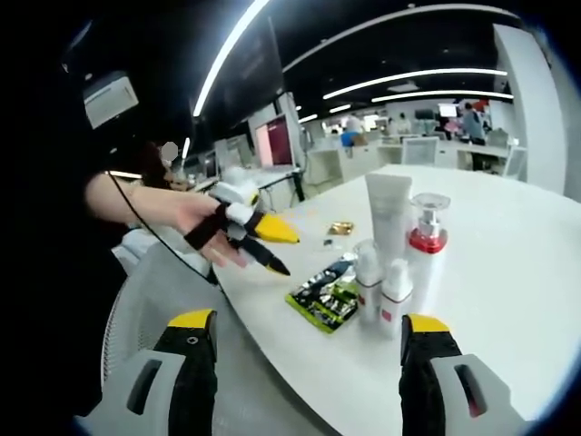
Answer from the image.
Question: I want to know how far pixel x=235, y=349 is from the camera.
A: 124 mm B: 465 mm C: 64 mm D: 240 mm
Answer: D

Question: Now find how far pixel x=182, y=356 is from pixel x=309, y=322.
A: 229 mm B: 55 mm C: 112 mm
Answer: A

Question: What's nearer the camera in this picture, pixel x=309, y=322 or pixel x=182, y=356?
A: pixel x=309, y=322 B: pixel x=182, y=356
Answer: B

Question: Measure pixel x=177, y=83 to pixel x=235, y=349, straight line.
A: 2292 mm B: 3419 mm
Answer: B

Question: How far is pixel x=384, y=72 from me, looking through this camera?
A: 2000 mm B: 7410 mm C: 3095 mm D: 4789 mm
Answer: C

